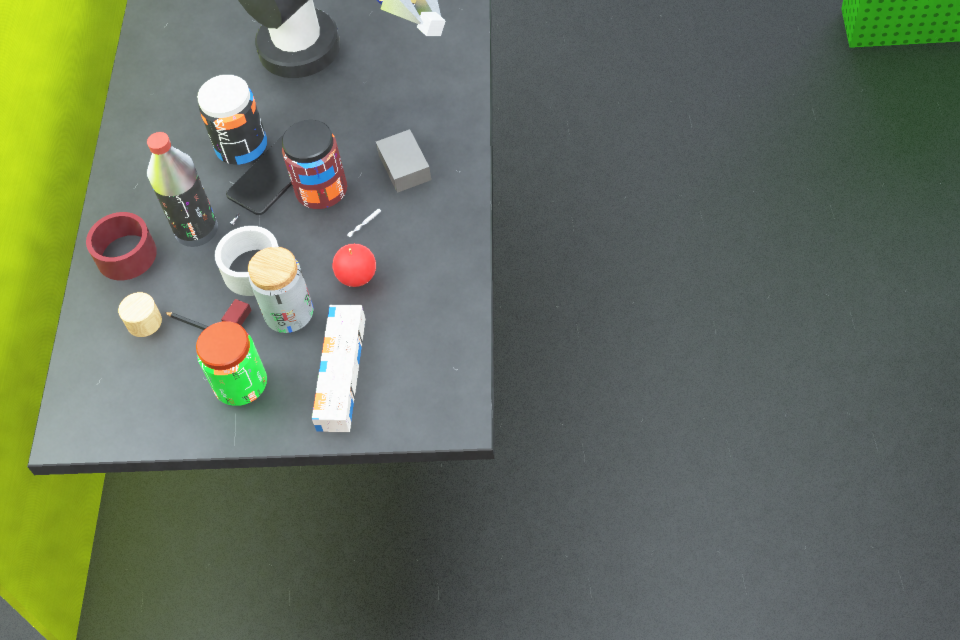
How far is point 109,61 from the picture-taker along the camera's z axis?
8.881ft

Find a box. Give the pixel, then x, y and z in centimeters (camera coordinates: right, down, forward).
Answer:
[339,369], at (-19.1, 6.7, 176.5)

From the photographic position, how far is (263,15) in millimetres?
2028

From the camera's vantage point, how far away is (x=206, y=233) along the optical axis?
76.18 inches

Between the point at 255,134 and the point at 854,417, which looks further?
the point at 854,417

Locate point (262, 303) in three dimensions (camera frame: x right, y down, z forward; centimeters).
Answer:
(-30.0, -2.3, 179.0)

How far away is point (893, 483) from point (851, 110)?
0.934 m

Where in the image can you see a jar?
(280, 289)

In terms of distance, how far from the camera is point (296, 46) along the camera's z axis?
2.097 metres

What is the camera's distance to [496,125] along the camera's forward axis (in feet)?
9.849

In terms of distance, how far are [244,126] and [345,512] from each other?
2.807 feet

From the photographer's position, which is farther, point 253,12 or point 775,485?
point 775,485

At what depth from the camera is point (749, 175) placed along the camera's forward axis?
2863mm

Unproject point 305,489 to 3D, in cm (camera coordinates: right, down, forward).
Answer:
(-34.0, 33.1, 252.7)

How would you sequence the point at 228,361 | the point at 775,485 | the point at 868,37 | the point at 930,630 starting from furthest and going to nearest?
the point at 868,37
the point at 775,485
the point at 930,630
the point at 228,361

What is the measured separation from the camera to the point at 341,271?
1843 millimetres

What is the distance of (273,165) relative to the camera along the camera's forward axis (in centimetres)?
201.1

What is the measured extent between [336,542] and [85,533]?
0.478 m

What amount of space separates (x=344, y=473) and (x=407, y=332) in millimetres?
779
